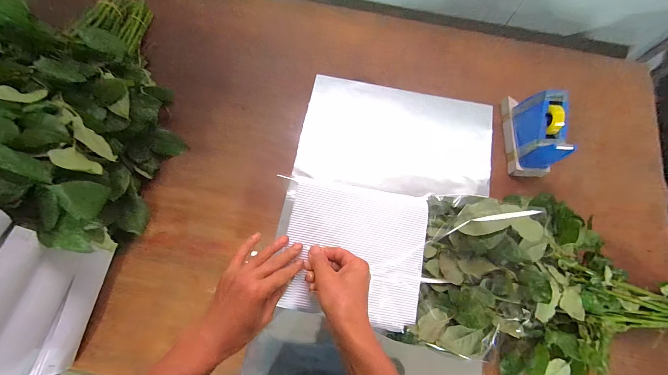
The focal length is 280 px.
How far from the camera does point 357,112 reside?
648 mm

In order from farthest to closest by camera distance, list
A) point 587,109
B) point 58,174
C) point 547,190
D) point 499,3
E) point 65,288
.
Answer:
point 499,3, point 587,109, point 547,190, point 65,288, point 58,174

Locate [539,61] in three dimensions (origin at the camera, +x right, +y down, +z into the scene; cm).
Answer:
(50.1, -30.8, 69.0)

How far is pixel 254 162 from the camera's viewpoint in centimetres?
61.7

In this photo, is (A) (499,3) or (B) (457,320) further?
(A) (499,3)

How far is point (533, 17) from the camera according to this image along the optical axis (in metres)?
0.752

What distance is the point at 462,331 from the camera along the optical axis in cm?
43.1

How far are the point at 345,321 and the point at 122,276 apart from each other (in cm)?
45.8

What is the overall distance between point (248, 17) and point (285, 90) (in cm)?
22.0

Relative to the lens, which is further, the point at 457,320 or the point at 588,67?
the point at 588,67

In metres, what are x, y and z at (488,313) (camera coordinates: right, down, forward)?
(0.227, 0.186, 0.417)

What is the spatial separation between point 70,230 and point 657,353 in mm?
954

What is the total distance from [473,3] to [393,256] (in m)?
0.733

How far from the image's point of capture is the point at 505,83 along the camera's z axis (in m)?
0.675

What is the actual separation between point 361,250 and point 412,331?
0.139m

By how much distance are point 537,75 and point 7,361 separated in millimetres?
1097

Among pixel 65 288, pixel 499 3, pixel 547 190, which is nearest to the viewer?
pixel 65 288

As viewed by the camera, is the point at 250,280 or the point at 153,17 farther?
the point at 153,17

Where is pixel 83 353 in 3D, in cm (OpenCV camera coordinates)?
(-44.5, 29.6, 50.3)

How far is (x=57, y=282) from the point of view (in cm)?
43.9

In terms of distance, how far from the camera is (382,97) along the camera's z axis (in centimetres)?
64.5

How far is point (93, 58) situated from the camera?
0.523m

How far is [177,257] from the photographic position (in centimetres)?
55.0
